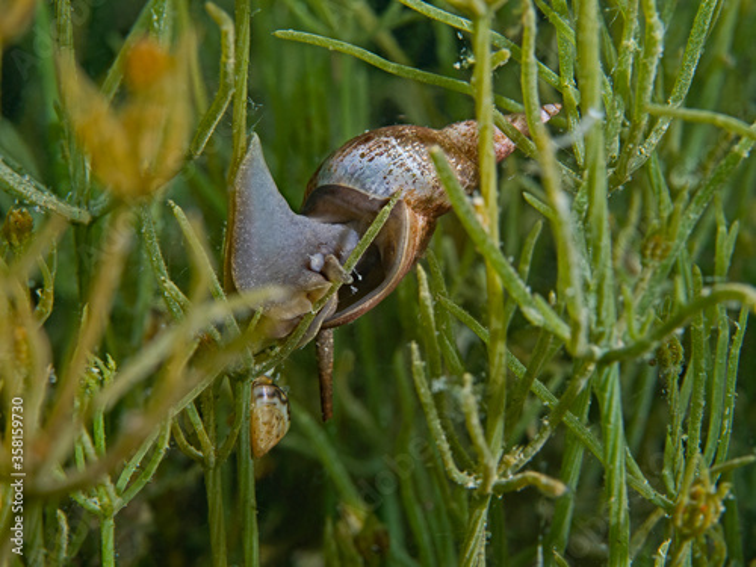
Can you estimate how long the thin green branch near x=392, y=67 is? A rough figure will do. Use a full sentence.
The real-world length of the thin green branch near x=392, y=67 comes to approximately 4cm.
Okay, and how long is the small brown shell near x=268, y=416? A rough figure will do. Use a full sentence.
The object referred to as the small brown shell near x=268, y=416 is roughly 1cm long.
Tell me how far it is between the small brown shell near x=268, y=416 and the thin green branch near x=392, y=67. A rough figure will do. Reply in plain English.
Straight-line distance, the small brown shell near x=268, y=416 to the thin green branch near x=392, y=67: 5cm.
